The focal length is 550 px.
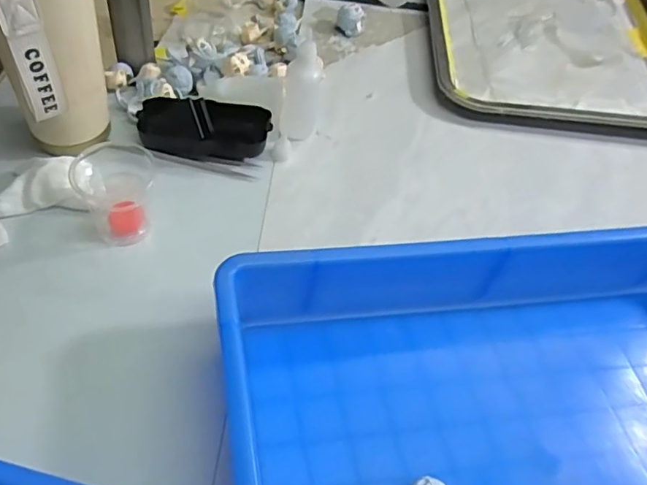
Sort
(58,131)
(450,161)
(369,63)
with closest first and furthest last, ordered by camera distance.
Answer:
(58,131) < (450,161) < (369,63)

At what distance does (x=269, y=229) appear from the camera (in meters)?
0.421

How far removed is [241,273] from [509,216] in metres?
0.253

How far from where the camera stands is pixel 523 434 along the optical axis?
347 mm

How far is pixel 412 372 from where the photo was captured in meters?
0.357

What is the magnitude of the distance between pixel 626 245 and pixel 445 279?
11.5 cm

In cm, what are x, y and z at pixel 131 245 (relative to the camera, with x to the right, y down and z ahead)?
(-14.5, 0.2, 39.3)

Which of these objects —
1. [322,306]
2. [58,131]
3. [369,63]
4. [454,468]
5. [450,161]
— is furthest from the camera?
[369,63]

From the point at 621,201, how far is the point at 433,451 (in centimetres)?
30.1

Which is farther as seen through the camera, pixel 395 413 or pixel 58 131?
pixel 58 131

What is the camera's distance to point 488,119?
530mm

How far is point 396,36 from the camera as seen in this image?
62.4cm

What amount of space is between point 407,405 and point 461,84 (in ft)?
1.172

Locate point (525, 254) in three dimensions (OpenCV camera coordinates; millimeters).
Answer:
(124, 8, 367)

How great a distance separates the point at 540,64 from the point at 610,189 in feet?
0.562

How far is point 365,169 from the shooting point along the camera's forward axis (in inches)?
19.16

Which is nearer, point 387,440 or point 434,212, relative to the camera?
point 387,440

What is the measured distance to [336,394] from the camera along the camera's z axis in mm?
340

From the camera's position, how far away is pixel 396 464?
0.320 metres

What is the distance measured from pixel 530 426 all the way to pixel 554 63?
41.9 centimetres

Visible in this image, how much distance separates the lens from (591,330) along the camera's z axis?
0.405 meters

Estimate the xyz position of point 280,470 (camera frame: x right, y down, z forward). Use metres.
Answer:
(-0.026, 0.129, 0.305)

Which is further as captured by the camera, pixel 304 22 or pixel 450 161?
pixel 304 22
